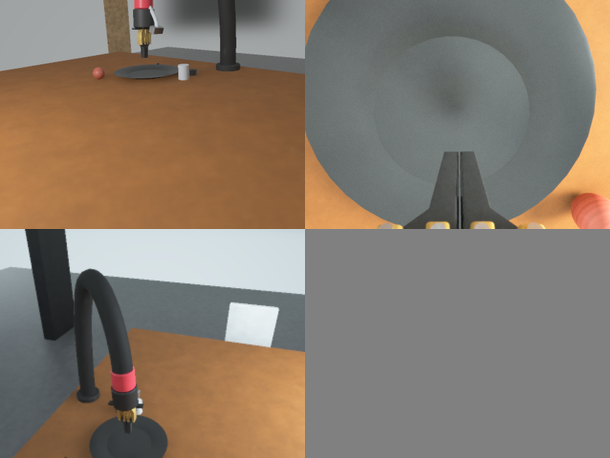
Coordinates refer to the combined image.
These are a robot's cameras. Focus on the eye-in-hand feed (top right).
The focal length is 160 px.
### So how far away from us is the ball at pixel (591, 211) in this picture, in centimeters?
16

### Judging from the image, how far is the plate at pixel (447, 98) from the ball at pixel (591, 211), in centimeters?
18

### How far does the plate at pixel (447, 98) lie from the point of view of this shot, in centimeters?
15

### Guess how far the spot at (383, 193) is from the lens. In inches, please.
6

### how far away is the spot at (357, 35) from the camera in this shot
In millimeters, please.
122

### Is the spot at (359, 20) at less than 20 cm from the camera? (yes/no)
Yes.

